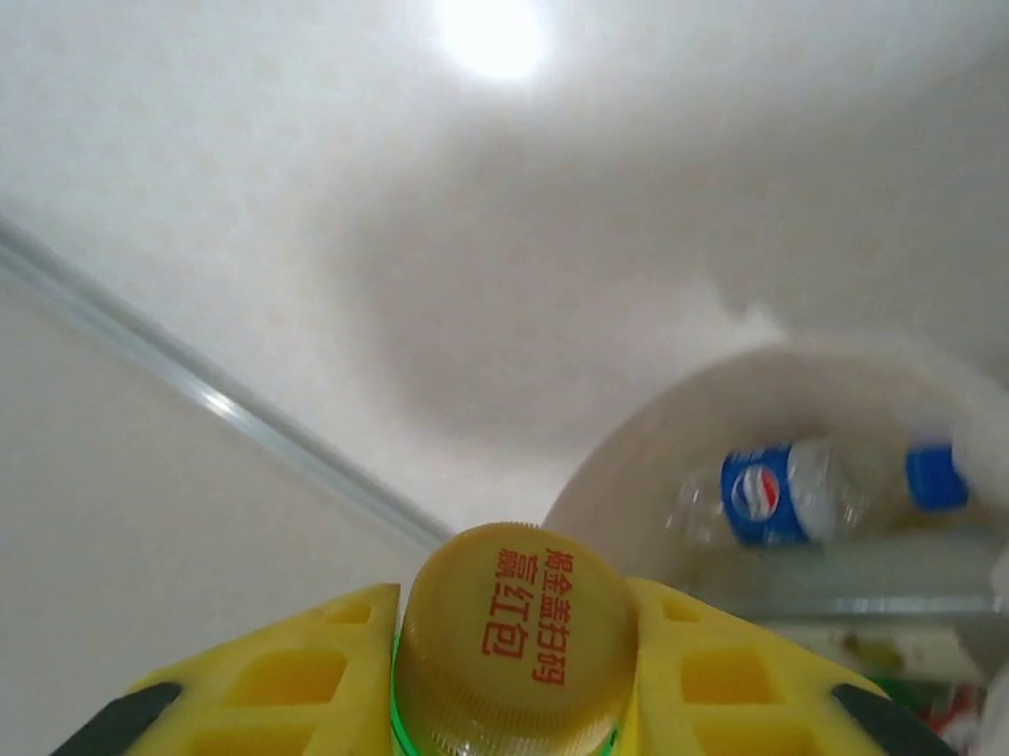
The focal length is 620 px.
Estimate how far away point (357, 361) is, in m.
0.727
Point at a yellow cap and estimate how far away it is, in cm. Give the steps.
Position in the image: (516, 654)
Endpoints: (401, 640), (636, 640)
Size in the image = 636 - 401 = 235 px
Actual size ≈ 2.9 cm
Depth = focal length × actual size / size in the image = 620 × 2.9 / 235 = 7.7 cm
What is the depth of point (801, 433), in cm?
38.4
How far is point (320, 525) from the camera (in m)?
0.867
